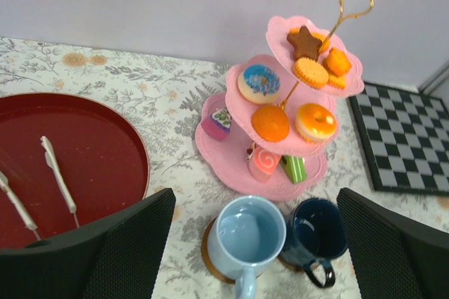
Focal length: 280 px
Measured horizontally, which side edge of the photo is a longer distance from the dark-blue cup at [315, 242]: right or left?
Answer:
left
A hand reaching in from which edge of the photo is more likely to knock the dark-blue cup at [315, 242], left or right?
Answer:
right
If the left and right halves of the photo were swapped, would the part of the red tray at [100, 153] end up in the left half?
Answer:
no
